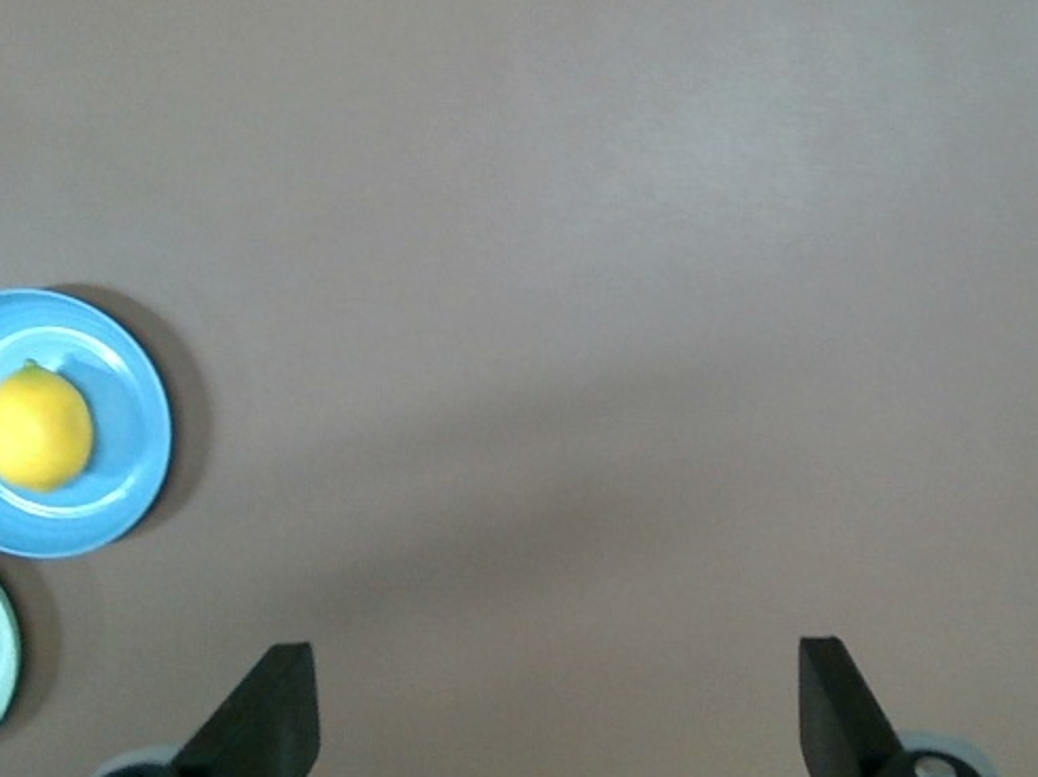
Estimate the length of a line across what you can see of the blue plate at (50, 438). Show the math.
Actual size ≈ 19.7 cm
Endpoints: (50, 291), (50, 557)
Apparent size = 557 − 291 = 266 px
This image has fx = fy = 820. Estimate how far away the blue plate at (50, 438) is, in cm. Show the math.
Distance = focal length × actual size ÷ apparent size = 820 × 19.7 ÷ 266 = 60.7 cm
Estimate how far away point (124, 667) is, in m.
0.64
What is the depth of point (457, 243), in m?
0.59
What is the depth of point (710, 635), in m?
0.62
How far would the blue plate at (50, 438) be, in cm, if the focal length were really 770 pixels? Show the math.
Distance = focal length × actual size ÷ apparent size = 770 × 19.7 ÷ 266 = 57.0 cm
